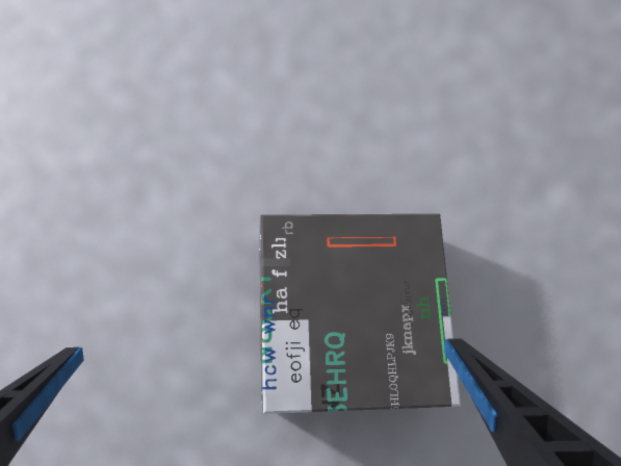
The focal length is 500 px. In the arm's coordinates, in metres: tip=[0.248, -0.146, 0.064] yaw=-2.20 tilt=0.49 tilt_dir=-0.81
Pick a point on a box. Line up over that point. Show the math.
Box: pixel (354, 313)
Going straight down, the gripper lands at: (259, 348)
Gap right in the image: about 0.032 m
Gap up in the image: about 0.011 m
Image right, in the arm's axes = (cos(yaw), sin(yaw)) = (cos(-2.20), sin(-2.20)) = (-0.589, -0.808)
Image up, in the arm's axes = (-sin(yaw), cos(yaw)) = (0.808, -0.589)
Move = gap right * image right + gap up * image up = 0.032 * (-0.589, -0.808) + 0.011 * (0.808, -0.589) = (-0.010, -0.032) m
Target = tip + move = (0.248, -0.146) + (-0.010, -0.032) = (0.238, -0.178) m
Length of the move = sqrt((-0.010)^2 + (-0.032)^2) = 0.034 m
Lined up before the move (within 0.02 m)? 0.034 >= 0.02, so no
